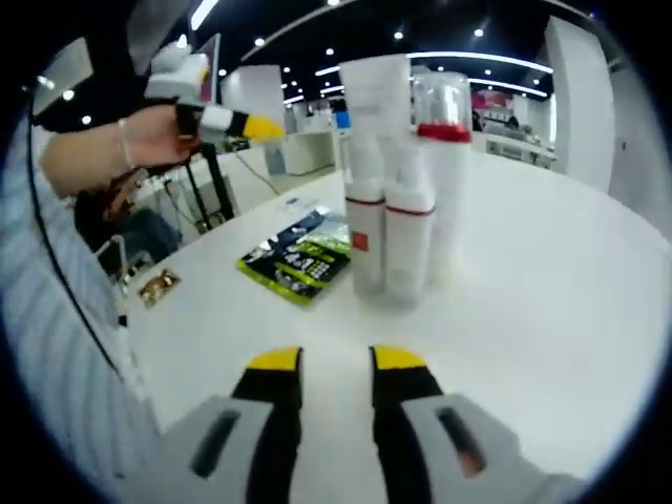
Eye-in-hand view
Is the small bottle at x=410, y=191 small enough across to fit a 2 inches opening? Return JSON.
Answer: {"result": true}
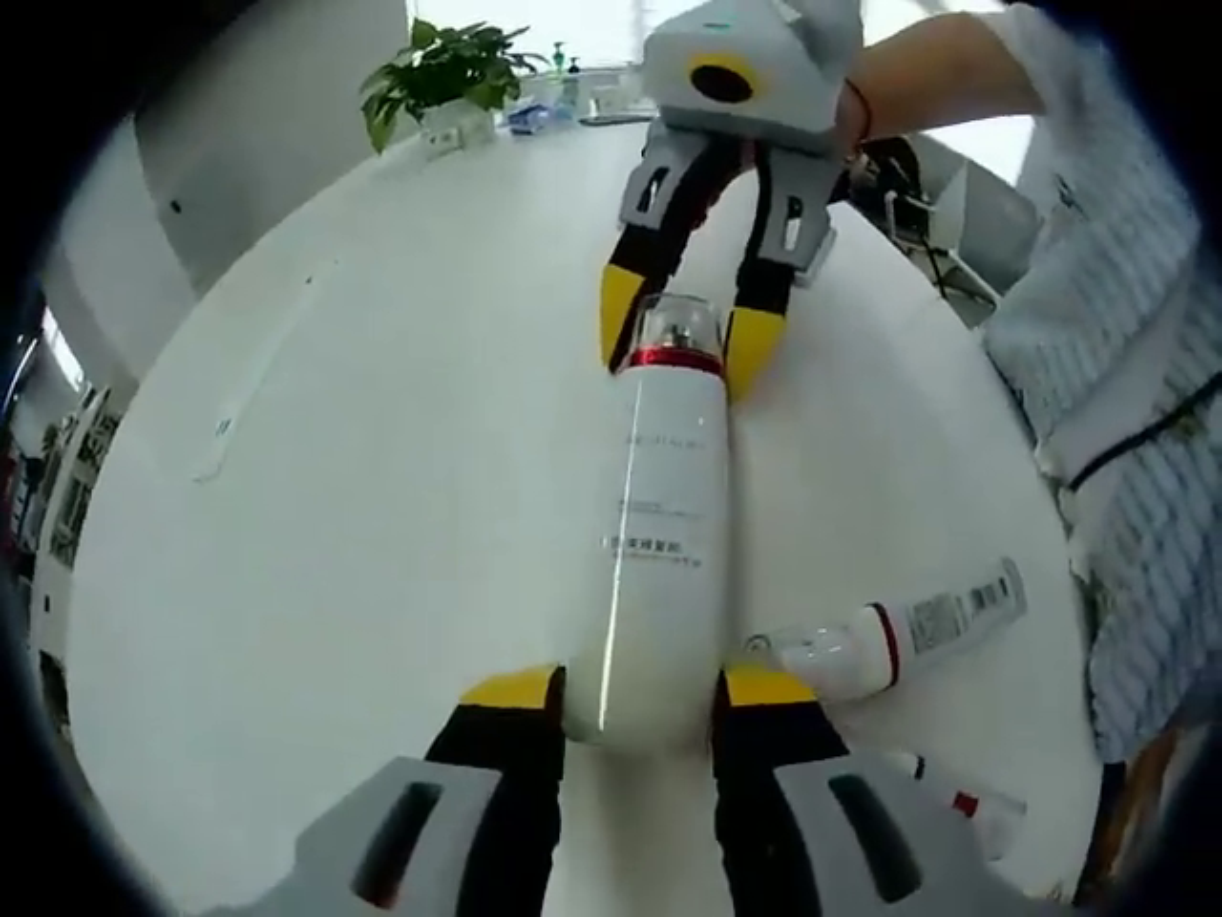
Is the bottle at x=646, y=663 small enough across to fit a 2 inches opening? Return JSON.
Answer: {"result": true}
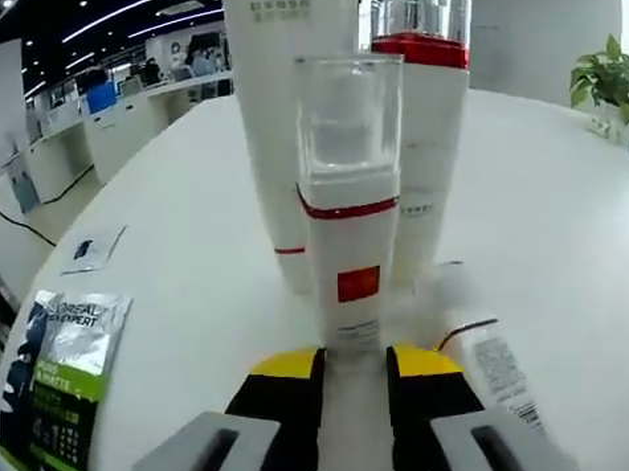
Is the small white bottle at x=347, y=95 small enough across to fit a 2 inches opening? Return JSON.
Answer: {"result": true}
